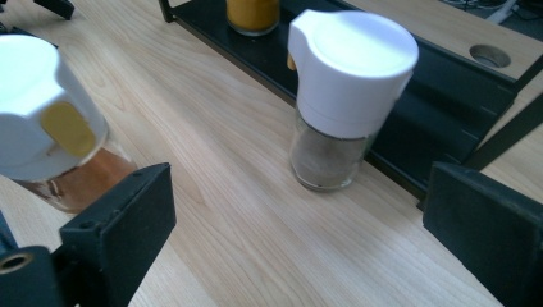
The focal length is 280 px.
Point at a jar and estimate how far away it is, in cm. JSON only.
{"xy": [251, 14], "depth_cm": 31.7}
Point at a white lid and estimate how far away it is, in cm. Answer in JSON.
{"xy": [53, 127], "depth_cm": 12.2}
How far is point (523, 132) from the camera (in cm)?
14.5
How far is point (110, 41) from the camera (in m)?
0.355
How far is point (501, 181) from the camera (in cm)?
25.2
